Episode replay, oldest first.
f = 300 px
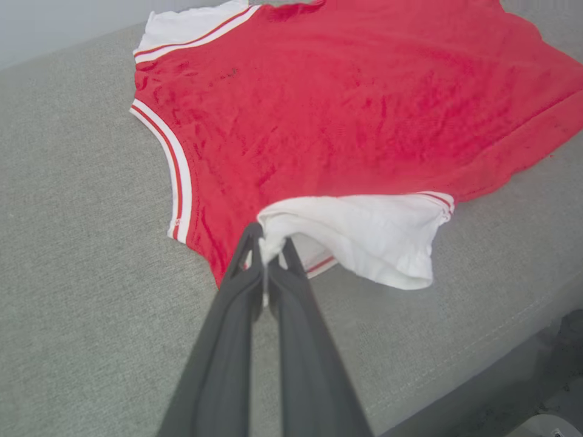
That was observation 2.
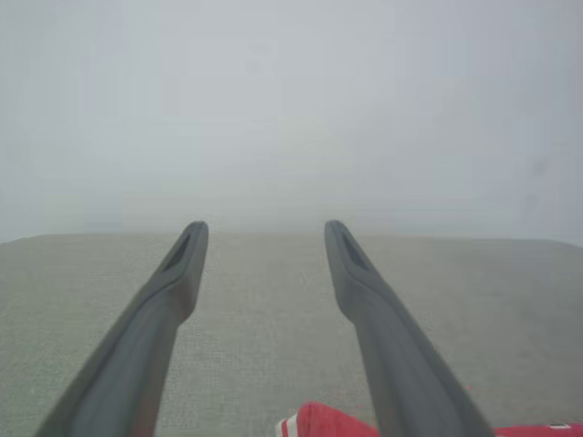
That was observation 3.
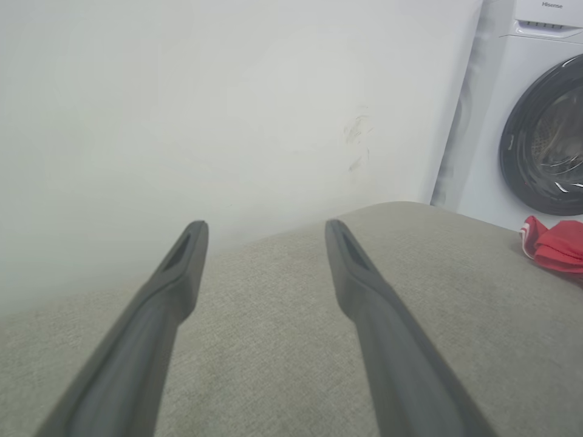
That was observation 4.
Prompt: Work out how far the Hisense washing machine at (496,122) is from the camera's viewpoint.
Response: The Hisense washing machine at (496,122) sits about 86.7 cm away.

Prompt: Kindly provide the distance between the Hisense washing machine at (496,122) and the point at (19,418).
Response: approx 110.5 cm

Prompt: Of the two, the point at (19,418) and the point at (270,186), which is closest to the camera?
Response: The point at (19,418) is nearer the lens.

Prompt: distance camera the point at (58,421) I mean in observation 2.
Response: The depth is 17.7 cm.

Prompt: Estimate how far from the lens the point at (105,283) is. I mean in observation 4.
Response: 45.6 cm from the camera.

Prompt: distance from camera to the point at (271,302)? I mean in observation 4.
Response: 26.9 cm.

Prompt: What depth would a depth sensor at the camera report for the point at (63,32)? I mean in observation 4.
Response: 32.3 cm or so.

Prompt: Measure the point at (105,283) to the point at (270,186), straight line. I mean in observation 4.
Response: Roughly 34.1 cm in a straight line.

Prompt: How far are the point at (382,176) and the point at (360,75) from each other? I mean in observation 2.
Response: Roughly 11.9 cm.

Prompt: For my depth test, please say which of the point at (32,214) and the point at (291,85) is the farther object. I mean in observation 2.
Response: I'd go with the point at (291,85).

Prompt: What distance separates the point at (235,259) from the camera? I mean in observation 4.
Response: Around 35.0 cm.

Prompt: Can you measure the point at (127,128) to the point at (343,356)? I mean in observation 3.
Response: approx 54.8 cm

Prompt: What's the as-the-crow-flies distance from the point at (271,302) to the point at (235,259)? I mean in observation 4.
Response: 9.8 cm or so.

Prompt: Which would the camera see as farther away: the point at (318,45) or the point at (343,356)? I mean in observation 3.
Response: It's the point at (318,45).

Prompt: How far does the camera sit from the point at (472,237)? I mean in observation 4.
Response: Somewhere near 44.1 cm.

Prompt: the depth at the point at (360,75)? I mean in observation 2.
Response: Roughly 29.7 cm.

